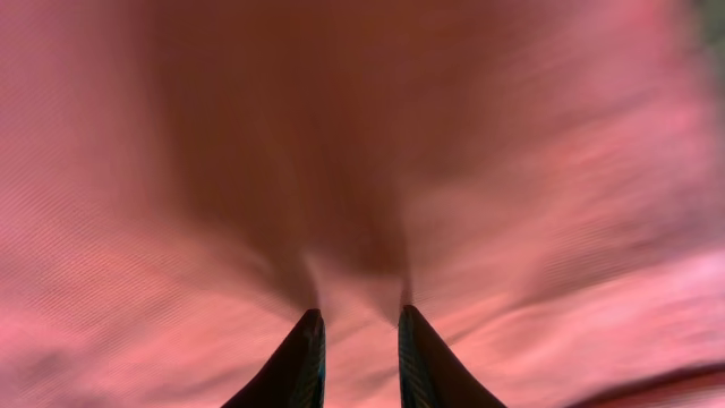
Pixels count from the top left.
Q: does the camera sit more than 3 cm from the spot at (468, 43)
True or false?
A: true
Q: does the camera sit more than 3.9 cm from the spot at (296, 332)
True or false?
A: true
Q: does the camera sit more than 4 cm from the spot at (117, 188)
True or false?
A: true
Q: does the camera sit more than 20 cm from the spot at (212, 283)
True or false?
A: false
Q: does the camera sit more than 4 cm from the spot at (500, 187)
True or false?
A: true
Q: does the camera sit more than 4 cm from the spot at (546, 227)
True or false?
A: true
